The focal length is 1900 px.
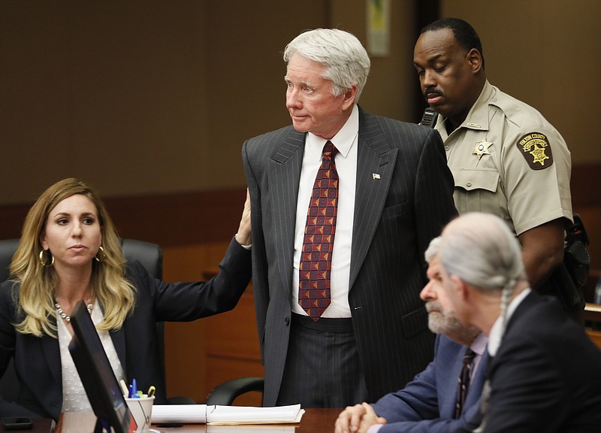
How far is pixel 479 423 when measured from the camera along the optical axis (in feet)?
13.6

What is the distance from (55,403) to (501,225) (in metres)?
2.50

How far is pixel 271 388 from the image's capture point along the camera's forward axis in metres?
5.69

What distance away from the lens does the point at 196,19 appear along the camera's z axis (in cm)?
1152

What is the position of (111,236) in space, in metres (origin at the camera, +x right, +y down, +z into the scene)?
(-0.65, 0.07, 6.48)

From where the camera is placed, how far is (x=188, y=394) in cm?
1177

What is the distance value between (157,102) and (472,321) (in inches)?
290

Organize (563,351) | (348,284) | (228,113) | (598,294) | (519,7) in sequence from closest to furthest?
1. (563,351)
2. (348,284)
3. (598,294)
4. (228,113)
5. (519,7)

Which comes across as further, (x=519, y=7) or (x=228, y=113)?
(x=519, y=7)

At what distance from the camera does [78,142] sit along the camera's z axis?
34.4 ft

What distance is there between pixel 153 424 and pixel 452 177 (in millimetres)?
1332

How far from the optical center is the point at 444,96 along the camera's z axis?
6.25m

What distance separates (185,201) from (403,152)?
6.17 m

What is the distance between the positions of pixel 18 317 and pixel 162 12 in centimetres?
526

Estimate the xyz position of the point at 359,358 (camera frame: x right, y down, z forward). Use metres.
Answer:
(0.17, 0.41, 5.50)

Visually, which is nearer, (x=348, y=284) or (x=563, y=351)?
(x=563, y=351)

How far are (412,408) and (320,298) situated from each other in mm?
624

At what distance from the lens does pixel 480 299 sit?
392cm

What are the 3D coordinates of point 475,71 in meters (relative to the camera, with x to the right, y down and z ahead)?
(0.58, -0.48, 6.31)

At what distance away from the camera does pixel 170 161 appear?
37.7ft

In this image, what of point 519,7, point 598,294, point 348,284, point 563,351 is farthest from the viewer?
point 519,7

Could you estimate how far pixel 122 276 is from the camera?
6449mm

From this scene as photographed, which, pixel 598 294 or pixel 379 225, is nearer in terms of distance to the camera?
pixel 379 225
